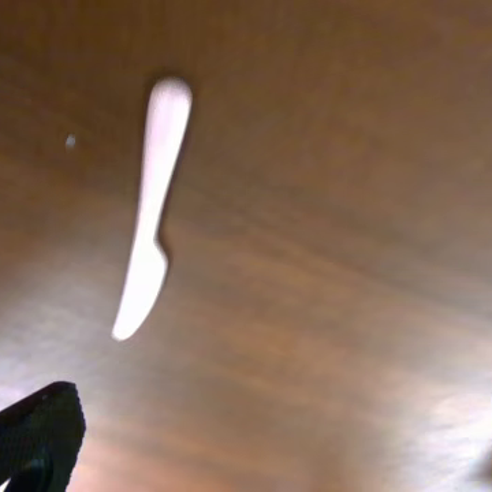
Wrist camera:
Q: how far till the fingertips are even with the white plastic knife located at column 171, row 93
(Unit: centimeters)
A: 17.9 centimeters
Q: Could you work out how far sideways the hand must move to line up with the white plastic knife in centimeters?
A: 6.6 centimeters to the left
Q: How far above or below the gripper's pointing line is the white plastic knife in the wrist camera image in centimeters?
A: 4.2 centimeters up
